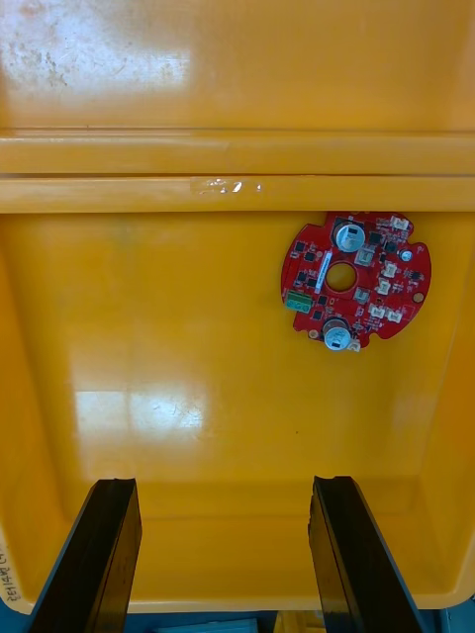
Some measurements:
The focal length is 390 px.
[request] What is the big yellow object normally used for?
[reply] It is used for holding and storing parts or other items.
[request] Under 9.9 centimeters from the camera, the spot at pixel <427, 238>? (yes/no)
[reply] No.
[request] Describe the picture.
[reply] A round red circuit board lies in a yellow-orange plastic bin, with two dark gripper fingers reaching in from the bottom.
[request] Give the depth of the circuit board at <354, 280> relative to the camera. Reply in plain English.
[reply] It's about 24.8 centimeters away.
[request] Need to know if the spot at pixel <137, 435> is further from the camera than the spot at pixel <428, 151>. (yes/no)
[reply] Yes.
[request] How far is the spot at pixel <137, 435> to the circuit board at <354, 280>? Reply in plain English.
[reply] Straight line: 20.0 centimeters.
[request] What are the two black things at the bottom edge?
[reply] Gripper fingers
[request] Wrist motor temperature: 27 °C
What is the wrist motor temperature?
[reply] 27 °C
